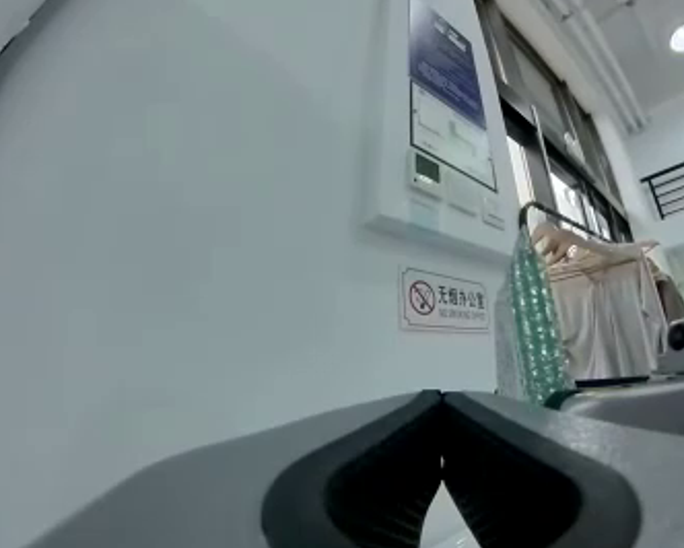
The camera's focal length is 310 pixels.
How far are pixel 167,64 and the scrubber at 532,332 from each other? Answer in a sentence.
It comes to 57 centimetres.
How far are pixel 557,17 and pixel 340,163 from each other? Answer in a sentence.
It comes to 443 centimetres.
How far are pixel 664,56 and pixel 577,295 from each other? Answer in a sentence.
It comes to 582 centimetres.
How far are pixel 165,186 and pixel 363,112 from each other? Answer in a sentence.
It comes to 40 centimetres.
